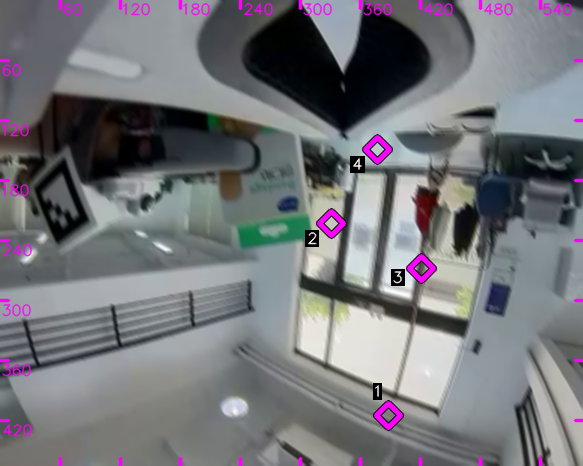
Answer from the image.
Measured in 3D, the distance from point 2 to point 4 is 1.86 m.
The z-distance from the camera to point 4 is 3.22 m.
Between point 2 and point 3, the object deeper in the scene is point 2.
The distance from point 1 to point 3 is 3.03 m.
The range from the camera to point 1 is 3.35 m.
